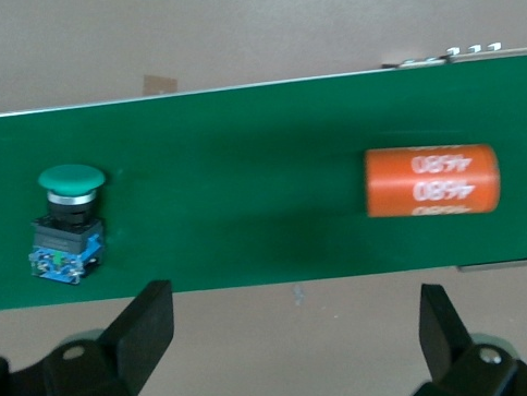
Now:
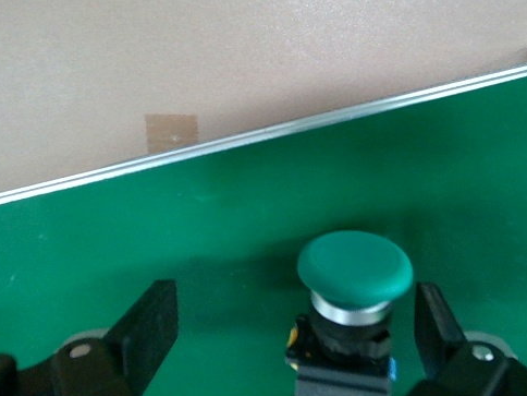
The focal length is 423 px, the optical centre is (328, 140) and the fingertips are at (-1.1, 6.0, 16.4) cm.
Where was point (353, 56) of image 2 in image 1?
[278, 55]
